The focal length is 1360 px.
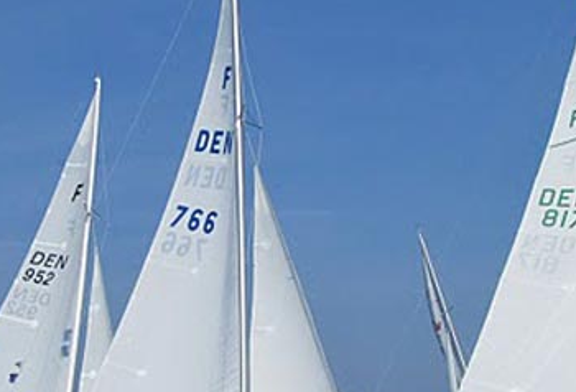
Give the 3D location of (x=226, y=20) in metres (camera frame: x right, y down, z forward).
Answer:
(-1.05, -2.97, 23.08)

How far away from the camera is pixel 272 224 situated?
21498mm

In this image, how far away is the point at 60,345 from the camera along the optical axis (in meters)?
29.7

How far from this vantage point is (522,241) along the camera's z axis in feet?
65.3

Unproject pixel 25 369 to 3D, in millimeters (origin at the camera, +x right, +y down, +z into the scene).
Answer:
(-5732, 3793, 29574)

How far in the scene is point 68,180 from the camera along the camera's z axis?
1220 inches

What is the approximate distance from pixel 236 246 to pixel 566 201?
222 inches

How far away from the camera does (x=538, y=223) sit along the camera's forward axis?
1983 cm

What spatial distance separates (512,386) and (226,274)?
5489 millimetres

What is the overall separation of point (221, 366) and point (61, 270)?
9364 mm

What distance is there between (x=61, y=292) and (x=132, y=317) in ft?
27.0

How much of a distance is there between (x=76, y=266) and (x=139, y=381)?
8.80m

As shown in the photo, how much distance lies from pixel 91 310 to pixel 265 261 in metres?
11.4

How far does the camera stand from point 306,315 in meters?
21.0

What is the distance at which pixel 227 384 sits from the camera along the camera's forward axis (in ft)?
71.4

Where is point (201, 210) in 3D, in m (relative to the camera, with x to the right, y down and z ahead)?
(-1.44, 0.23, 22.53)

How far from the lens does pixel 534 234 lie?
19811 mm

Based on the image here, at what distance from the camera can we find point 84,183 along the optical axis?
31.0 meters
